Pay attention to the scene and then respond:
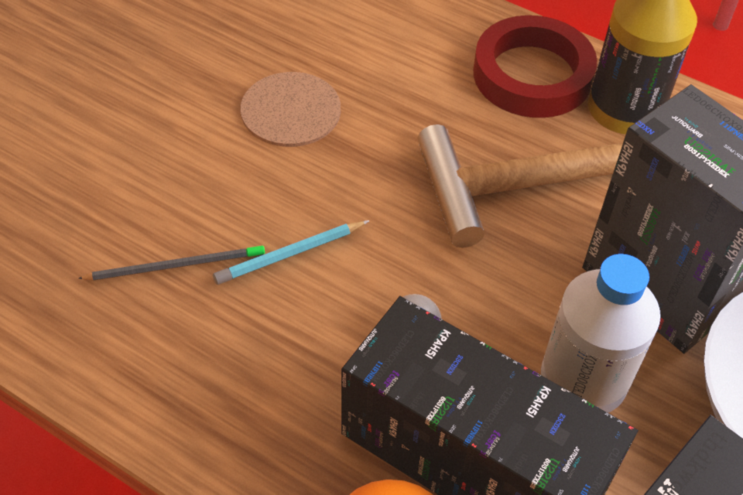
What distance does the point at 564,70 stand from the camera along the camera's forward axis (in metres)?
0.922

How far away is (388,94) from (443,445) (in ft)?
1.256

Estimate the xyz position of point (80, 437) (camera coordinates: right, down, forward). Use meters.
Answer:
(-0.200, 0.131, 0.692)

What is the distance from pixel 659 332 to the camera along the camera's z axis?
752 millimetres

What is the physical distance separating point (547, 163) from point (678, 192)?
17.6 centimetres

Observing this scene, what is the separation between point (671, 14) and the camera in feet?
2.573

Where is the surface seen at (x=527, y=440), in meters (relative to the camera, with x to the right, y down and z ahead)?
(0.093, 0.115, 0.598)

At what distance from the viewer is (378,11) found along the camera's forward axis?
964 millimetres

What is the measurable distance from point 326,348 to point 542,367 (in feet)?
0.516

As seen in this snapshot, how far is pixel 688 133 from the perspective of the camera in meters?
0.659

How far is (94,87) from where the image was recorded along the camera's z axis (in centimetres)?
89.4

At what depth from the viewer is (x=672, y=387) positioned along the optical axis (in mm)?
726

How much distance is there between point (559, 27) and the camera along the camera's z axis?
0.921 metres

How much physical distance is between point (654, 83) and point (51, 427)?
54.0cm

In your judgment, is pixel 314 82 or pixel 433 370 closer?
pixel 433 370

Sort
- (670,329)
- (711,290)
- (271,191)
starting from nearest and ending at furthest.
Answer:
(711,290)
(670,329)
(271,191)

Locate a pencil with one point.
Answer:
(174, 263)

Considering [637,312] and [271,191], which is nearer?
[637,312]
